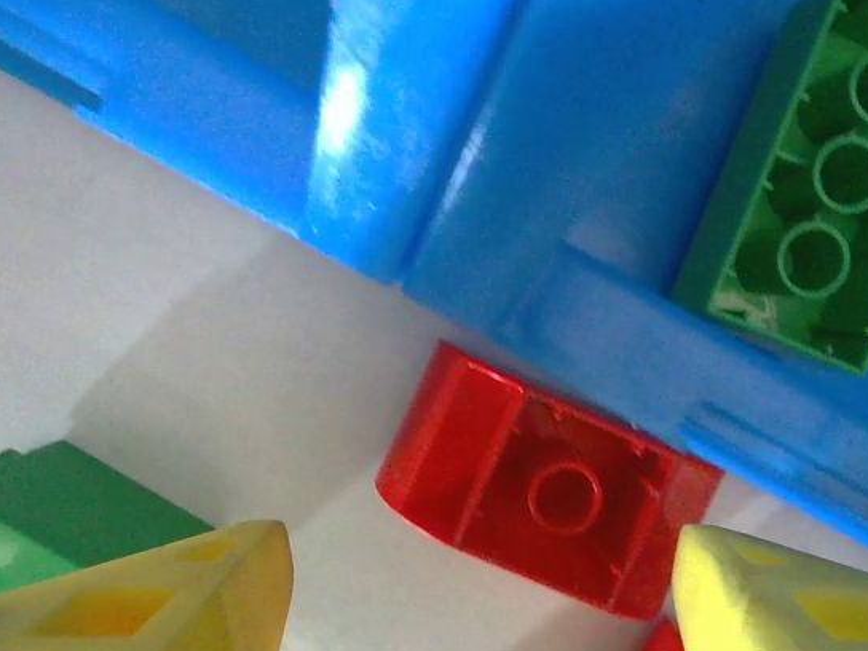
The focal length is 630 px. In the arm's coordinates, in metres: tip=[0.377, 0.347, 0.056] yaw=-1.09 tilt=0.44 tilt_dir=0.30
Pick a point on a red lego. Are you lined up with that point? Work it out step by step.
Red lego: at (517, 476)
Where the gripper would land: (477, 516)
Error right in the picture ≈ 0.008 m
Error up in the picture ≈ 0.006 m
Picture right, in the arm's axes = (cos(yaw), sin(yaw)) = (cos(-1.09), sin(-1.09)) = (0.462, -0.887)
Picture up, in the arm's axes = (-sin(yaw), cos(yaw)) = (0.887, 0.462)
Move = error right × picture right + error up × picture up = 0.008 × (0.462, -0.887) + 0.006 × (0.887, 0.462) = (0.009, -0.004) m
Target = tip + move = (0.377, 0.347) + (0.009, -0.004) = (0.386, 0.343) m
Length of the move = √(0.009² + (-0.004)²) = 0.010 m
Lined up (within 0.02 m)? 0.010 < 0.02, so yes
